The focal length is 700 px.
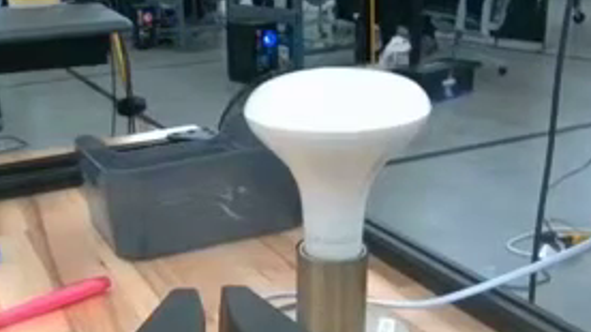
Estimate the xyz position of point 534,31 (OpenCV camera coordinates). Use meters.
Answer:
(1.599, -0.925, 5.274)

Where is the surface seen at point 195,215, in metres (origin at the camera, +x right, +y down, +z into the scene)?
(-0.084, 0.041, 0.576)

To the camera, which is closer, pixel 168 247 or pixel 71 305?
pixel 71 305

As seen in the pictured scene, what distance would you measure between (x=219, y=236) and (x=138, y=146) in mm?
292

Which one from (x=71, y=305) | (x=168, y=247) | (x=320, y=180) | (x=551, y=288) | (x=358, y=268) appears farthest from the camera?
(x=551, y=288)

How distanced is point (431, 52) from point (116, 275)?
5.148 m

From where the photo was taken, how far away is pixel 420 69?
16.076 ft

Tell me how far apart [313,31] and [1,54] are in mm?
4879

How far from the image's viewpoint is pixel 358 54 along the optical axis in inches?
203.12

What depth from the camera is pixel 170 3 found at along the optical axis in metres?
5.574

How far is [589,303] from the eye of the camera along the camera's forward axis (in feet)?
7.653

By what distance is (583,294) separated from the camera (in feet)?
7.846

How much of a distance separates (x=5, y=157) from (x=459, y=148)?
3244 mm

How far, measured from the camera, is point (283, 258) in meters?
0.578

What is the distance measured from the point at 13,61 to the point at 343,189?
2.485 feet

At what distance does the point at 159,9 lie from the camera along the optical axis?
5551 mm

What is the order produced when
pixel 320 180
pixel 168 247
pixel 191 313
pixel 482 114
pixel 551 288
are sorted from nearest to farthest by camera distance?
1. pixel 191 313
2. pixel 320 180
3. pixel 168 247
4. pixel 551 288
5. pixel 482 114

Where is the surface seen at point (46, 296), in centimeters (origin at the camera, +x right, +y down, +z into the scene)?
(-18.4, 9.7, 48.6)

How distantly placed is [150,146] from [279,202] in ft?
0.928

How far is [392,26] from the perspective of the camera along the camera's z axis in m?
5.050

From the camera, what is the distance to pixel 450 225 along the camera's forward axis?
2.888 m

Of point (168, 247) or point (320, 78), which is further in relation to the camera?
point (168, 247)

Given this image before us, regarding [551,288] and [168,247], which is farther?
[551,288]
